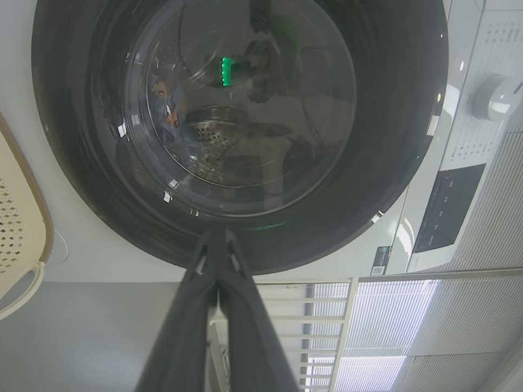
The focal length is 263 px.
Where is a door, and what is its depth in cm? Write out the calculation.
Location: (83, 137)
Edge pixels: (46, 137), (425, 137)
Size in pixels = 425 - 46 = 379 px
Physical size ≈ 44.8 cm
Distance from the camera = focal length × physical size / size in pixels = 263 × 44.8 / 379 = 31.1 cm
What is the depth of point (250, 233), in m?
0.39
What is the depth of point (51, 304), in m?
0.58
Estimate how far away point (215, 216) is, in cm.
39.6
